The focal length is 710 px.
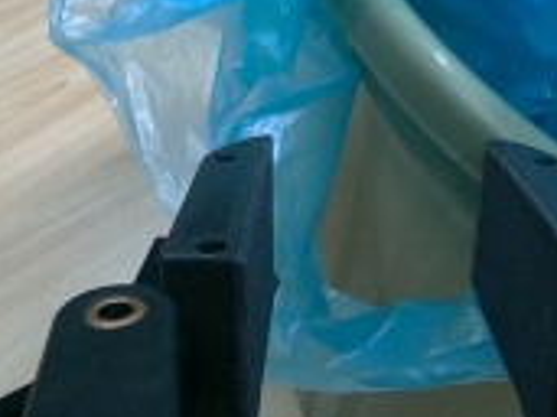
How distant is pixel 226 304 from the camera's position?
0.08m

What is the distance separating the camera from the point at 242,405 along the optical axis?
0.266 ft

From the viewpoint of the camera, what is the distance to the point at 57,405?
0.06m

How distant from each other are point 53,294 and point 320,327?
17.8cm

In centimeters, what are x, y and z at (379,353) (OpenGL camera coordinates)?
(2.0, -2.9, -14.3)

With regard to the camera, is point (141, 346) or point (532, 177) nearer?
point (141, 346)

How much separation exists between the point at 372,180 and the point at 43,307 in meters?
0.18

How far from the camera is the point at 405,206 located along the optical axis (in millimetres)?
156

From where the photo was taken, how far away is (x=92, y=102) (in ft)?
1.21

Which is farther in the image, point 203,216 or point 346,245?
point 346,245

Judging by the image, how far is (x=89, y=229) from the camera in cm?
32.2

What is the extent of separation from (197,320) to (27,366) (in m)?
0.23

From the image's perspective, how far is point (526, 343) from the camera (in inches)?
3.43

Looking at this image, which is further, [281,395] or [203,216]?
[281,395]

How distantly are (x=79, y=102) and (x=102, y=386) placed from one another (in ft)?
1.07

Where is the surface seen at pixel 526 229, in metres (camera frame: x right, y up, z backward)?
(0.031, -0.003, -0.086)

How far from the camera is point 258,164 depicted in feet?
0.32

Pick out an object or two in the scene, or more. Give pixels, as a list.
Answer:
- bag (304, 200)
